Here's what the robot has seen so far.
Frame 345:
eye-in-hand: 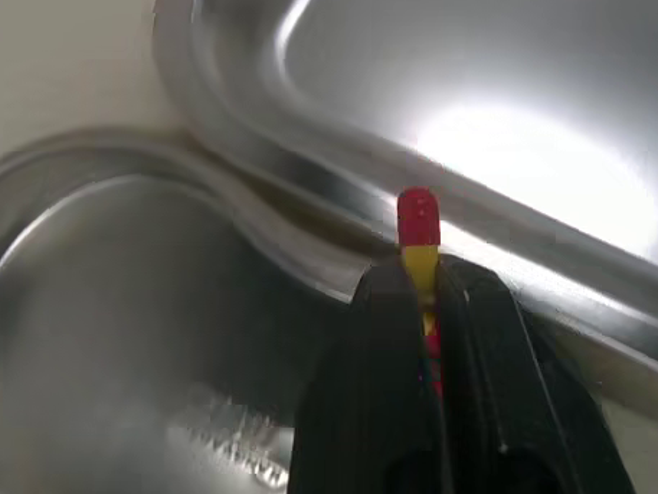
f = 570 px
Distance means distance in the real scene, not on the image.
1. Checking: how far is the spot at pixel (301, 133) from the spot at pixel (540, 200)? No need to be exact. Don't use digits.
Sixty-eight millimetres.
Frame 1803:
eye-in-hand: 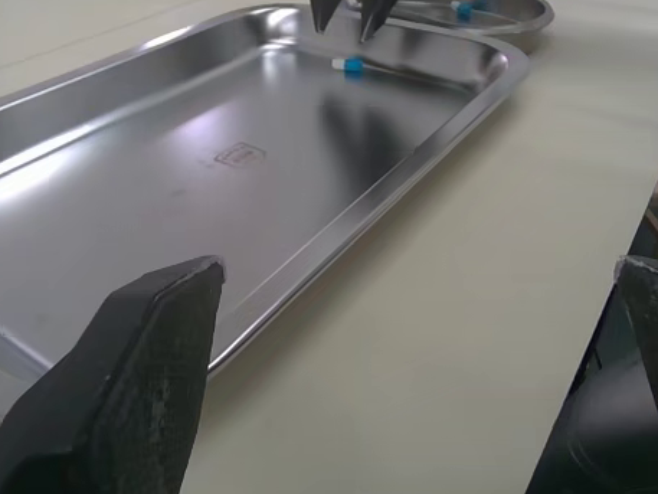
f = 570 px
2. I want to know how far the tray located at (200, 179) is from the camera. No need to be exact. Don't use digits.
Two hundred sixty-four millimetres.
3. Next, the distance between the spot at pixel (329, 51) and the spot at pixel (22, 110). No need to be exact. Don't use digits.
One hundred eighty-six millimetres.
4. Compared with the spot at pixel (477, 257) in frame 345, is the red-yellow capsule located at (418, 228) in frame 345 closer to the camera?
Yes.
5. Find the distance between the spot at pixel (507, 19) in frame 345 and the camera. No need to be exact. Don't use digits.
One hundred sixty-four millimetres.
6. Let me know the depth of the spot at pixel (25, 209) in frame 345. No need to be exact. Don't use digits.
One hundred sixty-seven millimetres.
